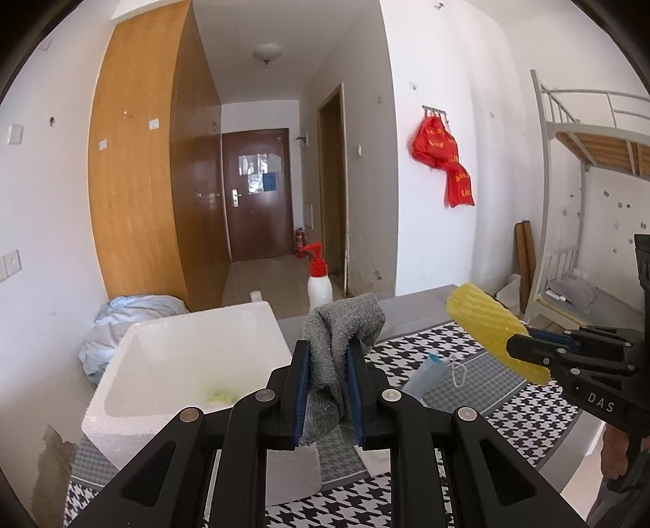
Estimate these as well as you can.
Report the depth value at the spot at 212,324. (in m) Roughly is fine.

0.26

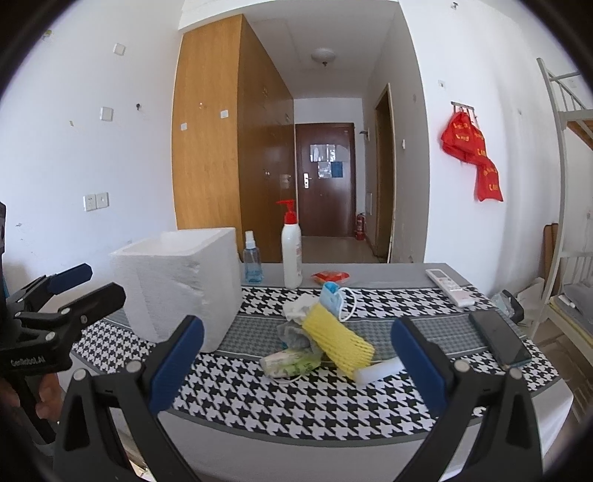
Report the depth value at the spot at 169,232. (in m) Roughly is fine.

0.42

